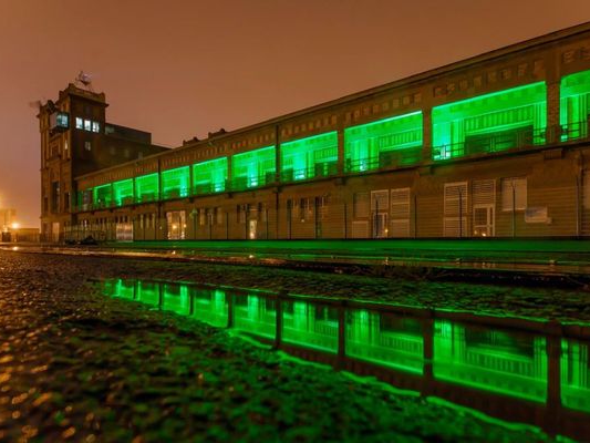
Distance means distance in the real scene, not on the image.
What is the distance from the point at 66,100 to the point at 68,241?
27.2 meters

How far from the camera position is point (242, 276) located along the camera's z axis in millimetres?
8980

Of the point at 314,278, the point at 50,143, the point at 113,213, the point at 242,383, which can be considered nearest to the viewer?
the point at 242,383

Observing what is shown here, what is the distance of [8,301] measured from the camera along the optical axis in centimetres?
519

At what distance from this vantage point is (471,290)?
22.1 feet

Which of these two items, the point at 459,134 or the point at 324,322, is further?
the point at 459,134

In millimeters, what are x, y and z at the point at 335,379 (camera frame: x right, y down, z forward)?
(278, 1071, 2577)

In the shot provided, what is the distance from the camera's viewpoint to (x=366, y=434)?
1.78 meters

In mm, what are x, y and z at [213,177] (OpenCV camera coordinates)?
(-9076, -4850, 41876)

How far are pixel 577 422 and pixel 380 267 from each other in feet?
23.3

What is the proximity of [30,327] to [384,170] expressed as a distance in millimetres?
24086

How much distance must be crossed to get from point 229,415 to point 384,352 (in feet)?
5.87

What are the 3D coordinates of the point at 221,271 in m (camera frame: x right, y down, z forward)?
(-1.96, 1.35, 10.16)

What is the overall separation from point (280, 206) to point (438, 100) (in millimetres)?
14672

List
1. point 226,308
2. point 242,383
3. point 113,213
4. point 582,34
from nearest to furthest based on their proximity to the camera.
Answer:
point 242,383
point 226,308
point 582,34
point 113,213

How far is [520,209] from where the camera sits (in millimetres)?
21320

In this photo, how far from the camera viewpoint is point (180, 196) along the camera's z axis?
41497 millimetres

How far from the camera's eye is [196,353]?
297 centimetres

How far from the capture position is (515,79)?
70.3 feet

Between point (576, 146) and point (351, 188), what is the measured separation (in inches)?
527

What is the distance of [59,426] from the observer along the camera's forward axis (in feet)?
5.80

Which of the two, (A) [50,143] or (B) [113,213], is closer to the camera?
(B) [113,213]
